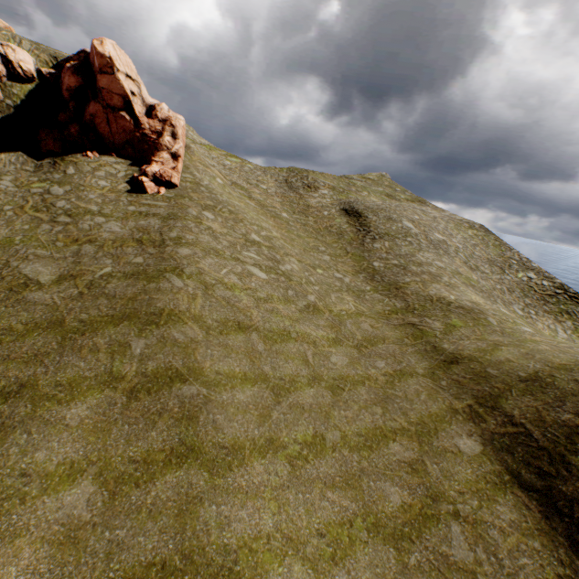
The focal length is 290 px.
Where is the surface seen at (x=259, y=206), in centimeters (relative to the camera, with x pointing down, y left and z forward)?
(-927, 333, 3259)

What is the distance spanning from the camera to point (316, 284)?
75.8 ft

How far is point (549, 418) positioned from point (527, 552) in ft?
18.5

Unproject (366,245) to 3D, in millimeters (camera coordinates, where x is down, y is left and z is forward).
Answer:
(-4688, -8214, 31165)

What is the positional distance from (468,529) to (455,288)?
65.2ft

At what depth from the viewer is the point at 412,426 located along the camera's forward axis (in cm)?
1374

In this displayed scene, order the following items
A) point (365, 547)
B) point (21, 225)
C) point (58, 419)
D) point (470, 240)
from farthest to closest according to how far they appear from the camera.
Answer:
point (470, 240)
point (21, 225)
point (58, 419)
point (365, 547)

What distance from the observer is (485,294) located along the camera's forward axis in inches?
1176

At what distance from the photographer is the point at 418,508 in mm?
10955

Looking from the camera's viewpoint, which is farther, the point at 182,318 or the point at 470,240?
the point at 470,240

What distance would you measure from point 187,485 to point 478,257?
40.9m

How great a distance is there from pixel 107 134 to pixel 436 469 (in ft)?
105

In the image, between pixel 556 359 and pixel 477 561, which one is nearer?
pixel 477 561

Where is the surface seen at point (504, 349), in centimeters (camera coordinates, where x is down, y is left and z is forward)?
(362, -1291, 1749)

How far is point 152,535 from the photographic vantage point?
339 inches

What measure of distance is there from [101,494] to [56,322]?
795 cm

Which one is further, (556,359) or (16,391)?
(556,359)

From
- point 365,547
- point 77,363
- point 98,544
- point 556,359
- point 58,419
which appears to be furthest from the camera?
point 556,359

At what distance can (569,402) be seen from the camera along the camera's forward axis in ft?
43.6

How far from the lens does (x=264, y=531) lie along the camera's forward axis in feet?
30.3

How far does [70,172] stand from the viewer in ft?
72.8

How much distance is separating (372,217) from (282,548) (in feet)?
113

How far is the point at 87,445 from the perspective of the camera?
10070mm
